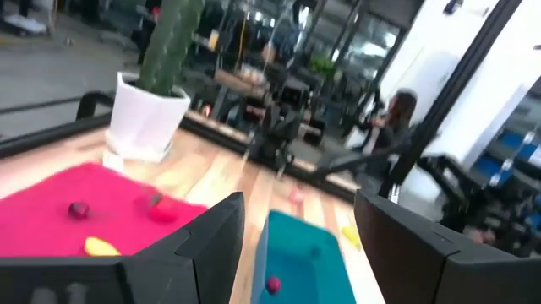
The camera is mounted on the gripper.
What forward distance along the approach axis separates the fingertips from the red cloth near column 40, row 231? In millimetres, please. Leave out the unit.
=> 171
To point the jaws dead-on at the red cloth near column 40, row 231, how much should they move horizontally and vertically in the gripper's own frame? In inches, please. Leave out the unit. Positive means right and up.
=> [-11.2, -5.5]
